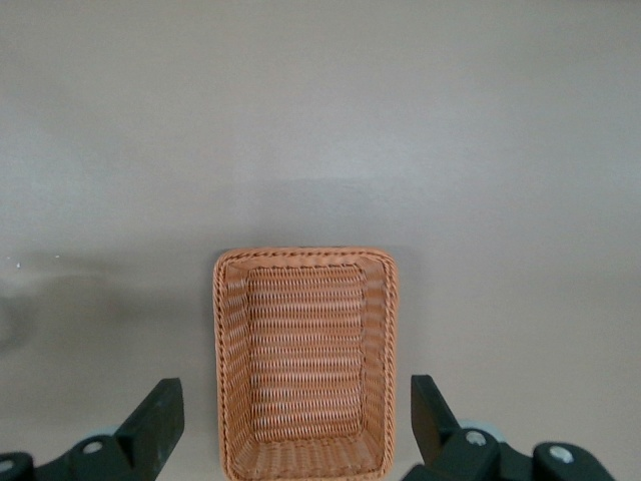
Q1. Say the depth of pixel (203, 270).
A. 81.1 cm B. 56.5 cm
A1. B. 56.5 cm

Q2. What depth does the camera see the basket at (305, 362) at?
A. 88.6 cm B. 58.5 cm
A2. B. 58.5 cm

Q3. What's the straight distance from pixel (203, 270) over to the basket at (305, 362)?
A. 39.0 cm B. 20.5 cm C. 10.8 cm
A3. B. 20.5 cm

